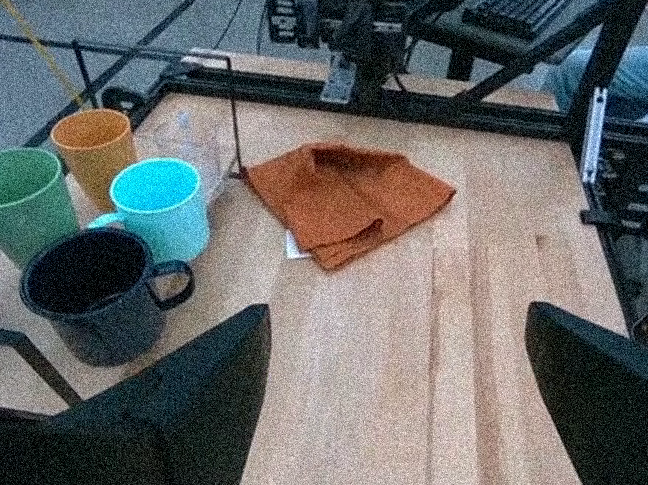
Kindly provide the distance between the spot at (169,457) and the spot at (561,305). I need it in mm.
587 mm
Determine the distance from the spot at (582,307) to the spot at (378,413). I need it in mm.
290 mm
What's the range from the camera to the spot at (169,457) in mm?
63 mm
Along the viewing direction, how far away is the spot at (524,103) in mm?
880 mm
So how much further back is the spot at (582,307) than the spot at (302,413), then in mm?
93 mm
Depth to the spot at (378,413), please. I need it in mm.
465 mm
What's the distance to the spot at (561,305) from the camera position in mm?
560 mm
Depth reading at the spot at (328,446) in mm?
443 mm
